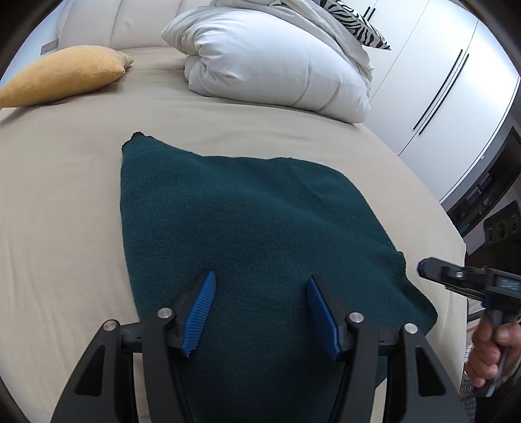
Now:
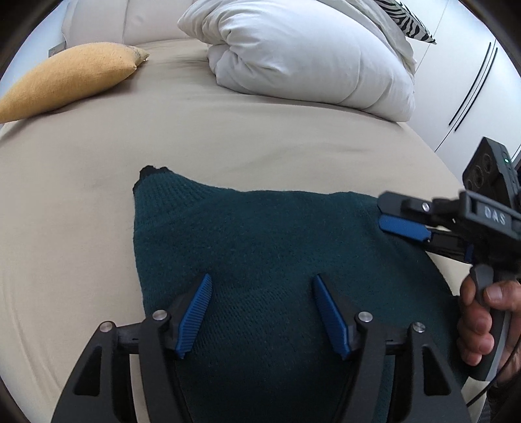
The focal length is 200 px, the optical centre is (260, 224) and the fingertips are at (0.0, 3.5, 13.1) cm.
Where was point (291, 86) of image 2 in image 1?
[246, 90]
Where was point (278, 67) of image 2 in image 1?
[236, 75]
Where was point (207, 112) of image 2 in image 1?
[178, 108]
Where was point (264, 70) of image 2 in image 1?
[225, 77]
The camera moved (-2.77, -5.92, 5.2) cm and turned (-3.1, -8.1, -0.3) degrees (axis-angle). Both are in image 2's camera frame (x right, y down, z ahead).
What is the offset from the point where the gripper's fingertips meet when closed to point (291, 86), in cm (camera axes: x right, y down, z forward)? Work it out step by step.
In image 1: (246, 90)
Lens distortion: too large to triangulate
Depth ≈ 24.3 cm
Right of the camera ≈ 4.6 cm
Down from the camera ≈ -20.5 cm
Offset = (right, down, depth) - fingertips = (4.6, -20.5, 24.3) - (0.0, 3.5, 13.1) = (4.6, -24.0, 11.2) cm
If I closed now, would that point be between the fingertips? no
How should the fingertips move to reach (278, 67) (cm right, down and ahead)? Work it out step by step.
In image 1: (236, 75)
Lens distortion: too large to triangulate
Depth ≈ 20.9 cm
Right of the camera ≈ 2.4 cm
Down from the camera ≈ -21.3 cm
Offset = (right, down, depth) - fingertips = (2.4, -21.3, 20.9) - (0.0, 3.5, 13.1) = (2.4, -24.8, 7.8) cm
If I closed now, would that point be between the fingertips? no
